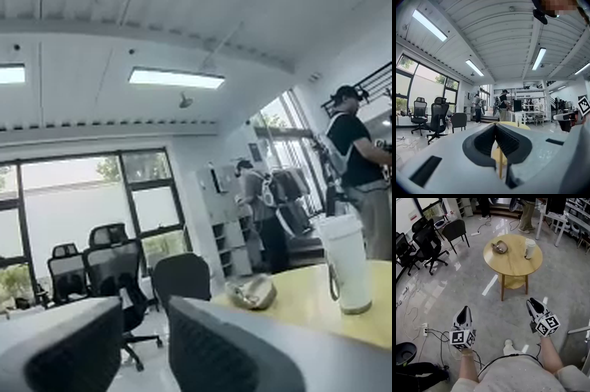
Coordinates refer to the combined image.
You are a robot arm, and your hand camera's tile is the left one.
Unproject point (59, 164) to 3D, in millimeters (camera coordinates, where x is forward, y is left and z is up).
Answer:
(3171, 2095, 489)

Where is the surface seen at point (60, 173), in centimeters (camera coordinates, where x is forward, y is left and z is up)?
(315.5, 205.0, 33.9)

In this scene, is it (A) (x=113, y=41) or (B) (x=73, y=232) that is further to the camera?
(B) (x=73, y=232)

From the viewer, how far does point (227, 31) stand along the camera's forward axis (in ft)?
7.454

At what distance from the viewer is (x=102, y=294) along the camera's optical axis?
1592 millimetres

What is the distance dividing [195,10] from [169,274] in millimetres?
2334

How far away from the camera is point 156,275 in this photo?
164.6cm

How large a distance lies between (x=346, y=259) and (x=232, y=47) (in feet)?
9.306

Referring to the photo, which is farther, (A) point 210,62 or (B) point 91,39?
(A) point 210,62

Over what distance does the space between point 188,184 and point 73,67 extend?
7.884 ft

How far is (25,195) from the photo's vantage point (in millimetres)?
2777

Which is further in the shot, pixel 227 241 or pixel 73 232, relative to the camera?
pixel 227 241

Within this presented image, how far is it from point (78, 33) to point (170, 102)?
1.959m

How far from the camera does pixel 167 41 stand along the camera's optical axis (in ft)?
6.520

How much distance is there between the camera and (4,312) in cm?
210.8

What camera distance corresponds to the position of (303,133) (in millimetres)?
5638

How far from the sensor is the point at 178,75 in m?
2.240
